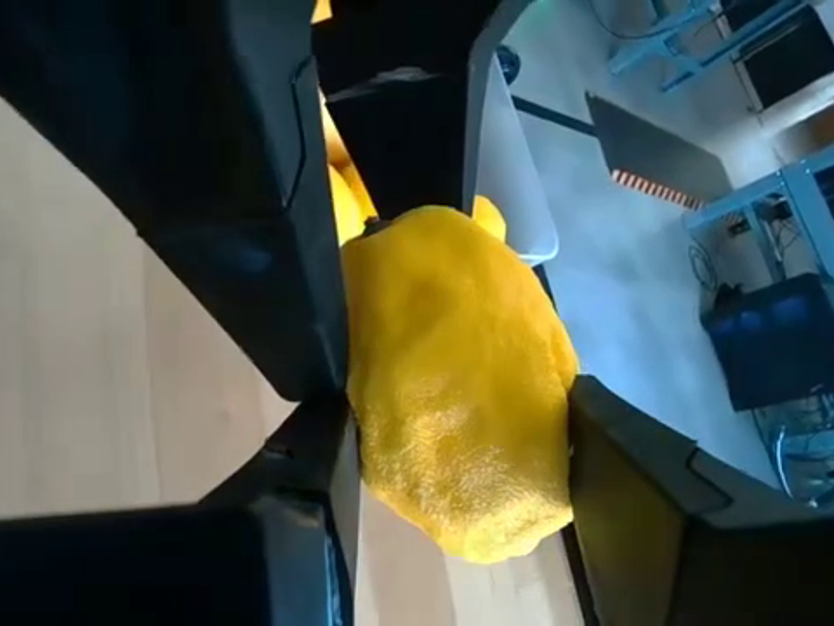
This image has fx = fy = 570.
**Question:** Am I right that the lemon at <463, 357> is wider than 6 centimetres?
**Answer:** No.

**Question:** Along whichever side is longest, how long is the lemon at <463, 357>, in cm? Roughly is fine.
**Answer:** 6 centimetres.

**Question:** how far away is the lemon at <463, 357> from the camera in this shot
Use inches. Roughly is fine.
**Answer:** 4 inches.

